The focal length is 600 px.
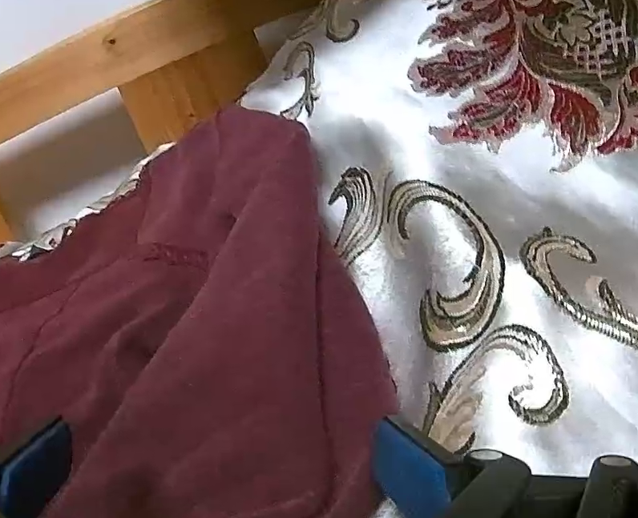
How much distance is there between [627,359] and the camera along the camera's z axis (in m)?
0.147

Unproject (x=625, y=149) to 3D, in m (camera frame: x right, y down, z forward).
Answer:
(0.114, -0.040, 0.196)

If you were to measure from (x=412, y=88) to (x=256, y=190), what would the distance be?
82 mm

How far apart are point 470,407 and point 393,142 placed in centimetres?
12.1

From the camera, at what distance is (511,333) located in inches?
6.69

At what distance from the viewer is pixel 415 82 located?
0.251 meters

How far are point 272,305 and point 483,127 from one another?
0.346ft

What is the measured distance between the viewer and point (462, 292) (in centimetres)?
18.9

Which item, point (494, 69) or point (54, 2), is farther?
point (54, 2)

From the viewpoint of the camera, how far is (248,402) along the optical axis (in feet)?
0.620

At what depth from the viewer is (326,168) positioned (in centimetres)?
27.9

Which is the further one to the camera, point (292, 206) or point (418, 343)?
point (292, 206)

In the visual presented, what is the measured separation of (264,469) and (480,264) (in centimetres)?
9.5

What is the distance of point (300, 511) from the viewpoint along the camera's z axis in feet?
0.513

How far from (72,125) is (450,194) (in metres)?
0.363

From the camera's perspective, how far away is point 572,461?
0.431 ft

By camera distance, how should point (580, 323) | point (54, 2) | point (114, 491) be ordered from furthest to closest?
point (54, 2)
point (114, 491)
point (580, 323)

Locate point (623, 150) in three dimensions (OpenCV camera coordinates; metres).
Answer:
(0.113, -0.040, 0.196)

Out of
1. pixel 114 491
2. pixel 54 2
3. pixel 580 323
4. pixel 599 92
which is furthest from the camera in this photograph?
pixel 54 2

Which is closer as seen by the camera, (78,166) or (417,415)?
(417,415)

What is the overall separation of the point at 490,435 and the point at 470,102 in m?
0.135

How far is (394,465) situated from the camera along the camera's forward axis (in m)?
0.124

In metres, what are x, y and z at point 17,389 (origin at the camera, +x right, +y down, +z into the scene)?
(-0.139, 0.061, 0.245)
